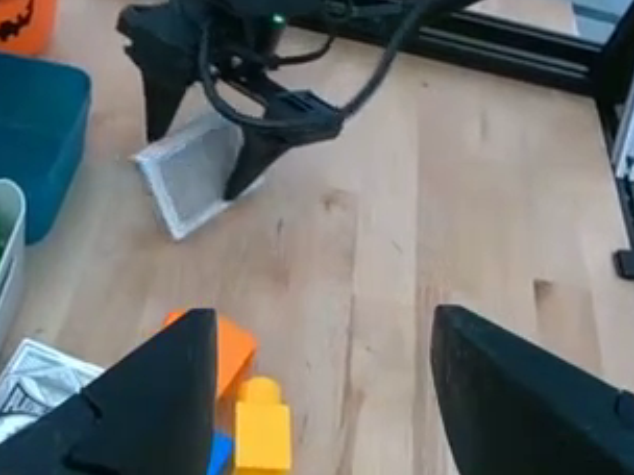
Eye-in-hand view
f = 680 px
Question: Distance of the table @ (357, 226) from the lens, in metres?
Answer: The camera is 0.531 m from the table @ (357, 226).

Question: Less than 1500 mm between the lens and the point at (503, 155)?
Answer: Yes

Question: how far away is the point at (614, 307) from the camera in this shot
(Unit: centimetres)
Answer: Somewhere near 54.3 cm.

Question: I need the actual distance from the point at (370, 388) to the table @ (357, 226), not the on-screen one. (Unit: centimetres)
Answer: Roughly 13.5 cm.

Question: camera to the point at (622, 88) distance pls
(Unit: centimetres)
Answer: 68.5 cm.

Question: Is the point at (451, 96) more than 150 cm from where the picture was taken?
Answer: No

